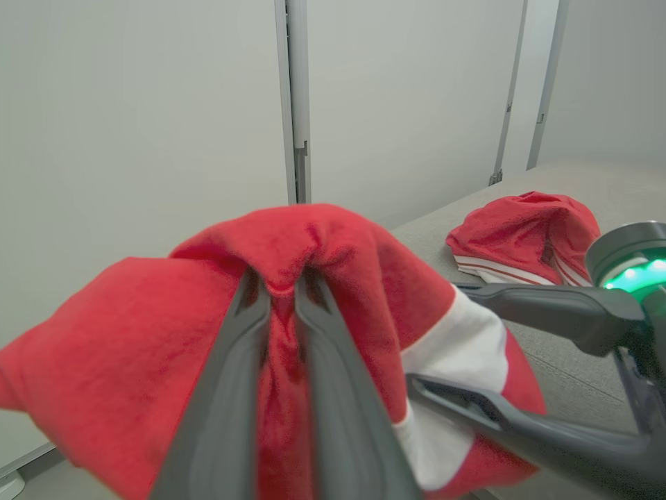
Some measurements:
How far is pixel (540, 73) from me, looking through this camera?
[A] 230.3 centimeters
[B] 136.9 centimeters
[B] 136.9 centimeters
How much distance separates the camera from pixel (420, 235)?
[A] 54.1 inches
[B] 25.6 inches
[B] 25.6 inches
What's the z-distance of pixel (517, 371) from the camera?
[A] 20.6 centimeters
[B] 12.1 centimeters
[B] 12.1 centimeters
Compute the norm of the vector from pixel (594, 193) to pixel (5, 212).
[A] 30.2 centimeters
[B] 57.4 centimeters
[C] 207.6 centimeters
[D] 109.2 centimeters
[D] 109.2 centimeters
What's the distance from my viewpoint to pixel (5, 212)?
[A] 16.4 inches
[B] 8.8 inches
[A] 16.4 inches
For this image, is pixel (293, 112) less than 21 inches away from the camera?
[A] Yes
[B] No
[B] No
